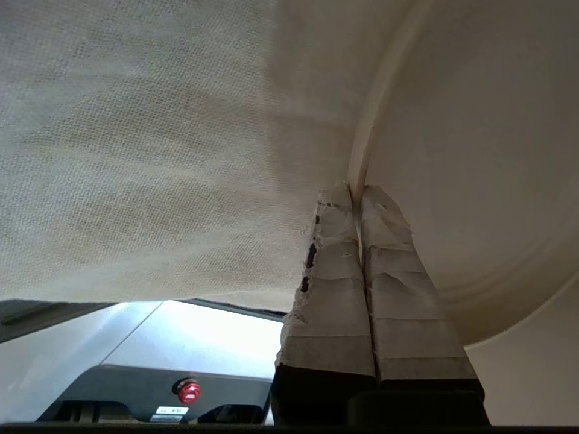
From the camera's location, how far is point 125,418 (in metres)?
0.473

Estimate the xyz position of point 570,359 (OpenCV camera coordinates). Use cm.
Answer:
(16.5, 8.4, 21.4)

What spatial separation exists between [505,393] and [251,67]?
0.244m

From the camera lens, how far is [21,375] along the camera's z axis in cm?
38.6

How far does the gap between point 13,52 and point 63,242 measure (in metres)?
0.056

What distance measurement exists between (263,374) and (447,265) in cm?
40.6

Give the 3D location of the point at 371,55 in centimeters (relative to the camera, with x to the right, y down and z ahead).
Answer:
(2.7, -5.3, 12.6)

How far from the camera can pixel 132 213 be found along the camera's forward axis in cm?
12.6

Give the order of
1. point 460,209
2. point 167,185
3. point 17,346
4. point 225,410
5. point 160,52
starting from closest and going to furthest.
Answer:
point 160,52
point 167,185
point 460,209
point 17,346
point 225,410

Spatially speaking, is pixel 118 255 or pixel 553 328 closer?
pixel 118 255

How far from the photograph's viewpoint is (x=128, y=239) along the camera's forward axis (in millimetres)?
133

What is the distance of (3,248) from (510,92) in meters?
0.205

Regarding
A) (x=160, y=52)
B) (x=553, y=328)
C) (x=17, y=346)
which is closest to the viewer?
(x=160, y=52)

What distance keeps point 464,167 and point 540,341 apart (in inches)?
5.22

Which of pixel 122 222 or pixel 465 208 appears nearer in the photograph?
pixel 122 222

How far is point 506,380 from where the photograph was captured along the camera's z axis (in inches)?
9.25

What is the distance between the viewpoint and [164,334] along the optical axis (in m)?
0.431

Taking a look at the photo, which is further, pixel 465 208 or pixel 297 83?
pixel 465 208

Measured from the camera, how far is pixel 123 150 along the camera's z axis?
11.1 cm

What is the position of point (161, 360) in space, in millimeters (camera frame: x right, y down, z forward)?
(-140, 159, 445)

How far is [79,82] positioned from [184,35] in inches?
1.08

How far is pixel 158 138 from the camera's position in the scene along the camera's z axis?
0.370ft

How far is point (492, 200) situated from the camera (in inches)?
7.73
